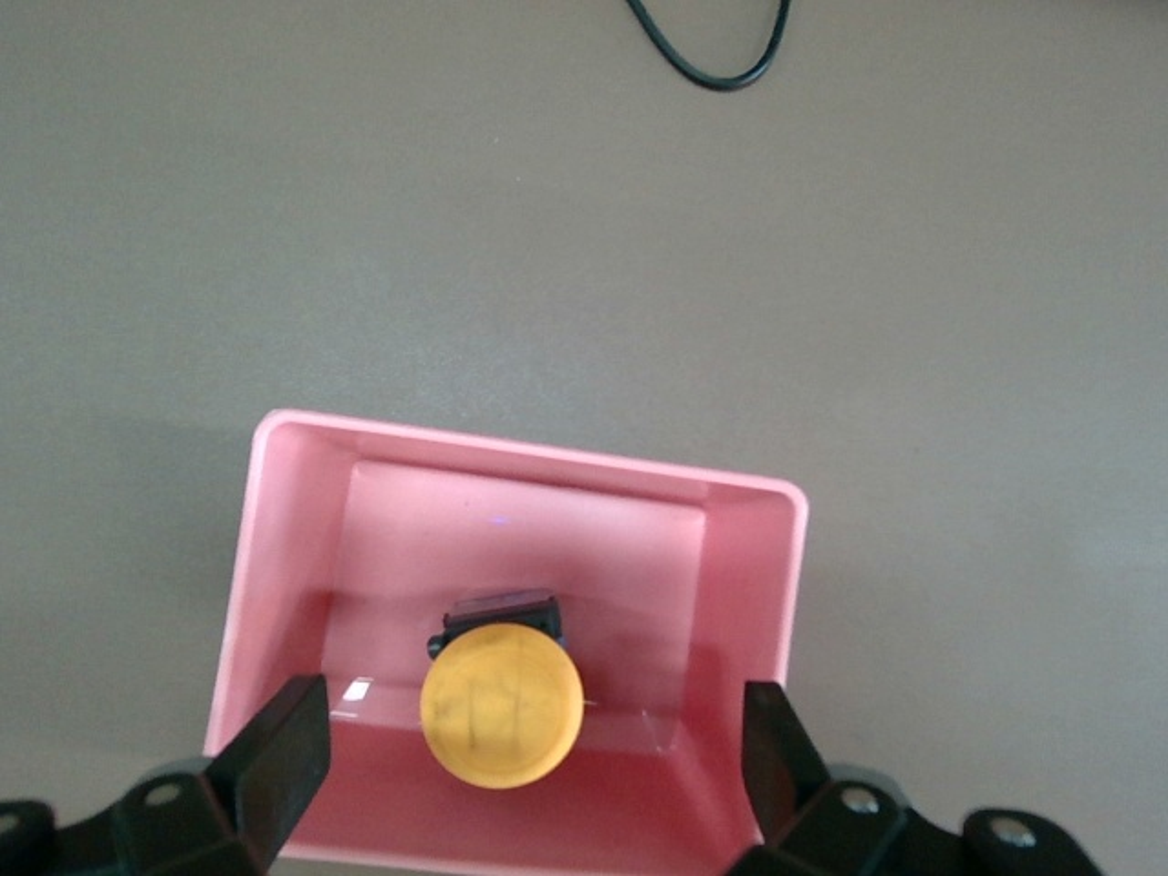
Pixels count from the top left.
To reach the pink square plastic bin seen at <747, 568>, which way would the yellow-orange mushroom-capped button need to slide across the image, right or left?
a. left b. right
b
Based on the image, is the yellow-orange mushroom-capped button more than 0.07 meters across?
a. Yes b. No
b
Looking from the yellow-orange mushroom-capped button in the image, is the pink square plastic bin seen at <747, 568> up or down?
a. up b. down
a
